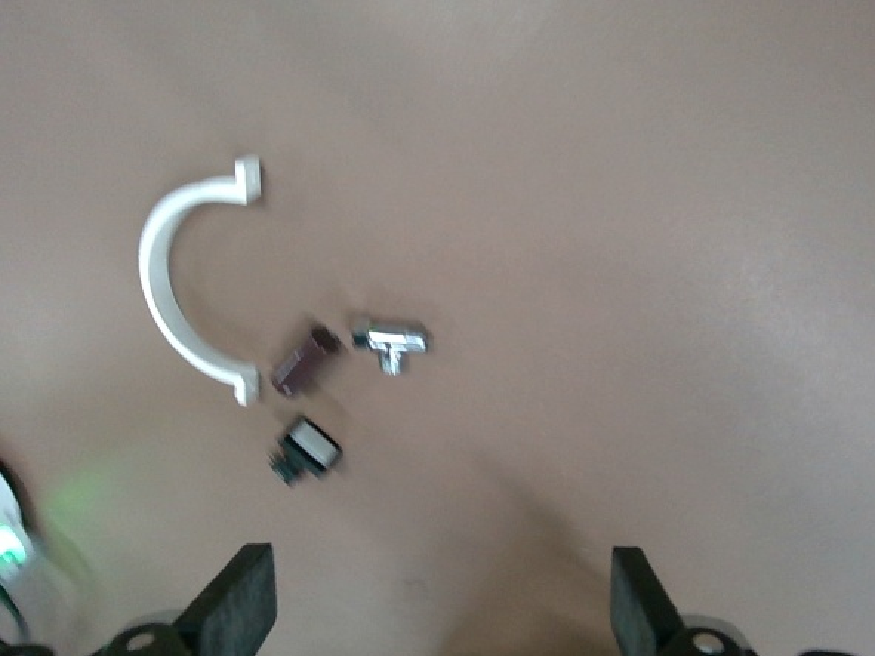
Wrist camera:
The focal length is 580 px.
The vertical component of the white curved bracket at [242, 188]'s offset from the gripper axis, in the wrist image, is 16.6 cm up.
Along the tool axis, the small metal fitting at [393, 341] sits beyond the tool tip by 29.6 cm.
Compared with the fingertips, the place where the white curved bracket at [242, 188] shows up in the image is higher.
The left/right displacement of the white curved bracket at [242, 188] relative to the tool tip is 16.4 cm left.
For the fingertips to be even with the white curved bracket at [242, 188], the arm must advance 27.0 cm.
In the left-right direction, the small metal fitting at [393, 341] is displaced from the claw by 5.8 cm left.
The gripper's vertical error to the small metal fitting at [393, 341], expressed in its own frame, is 5.3 cm up.
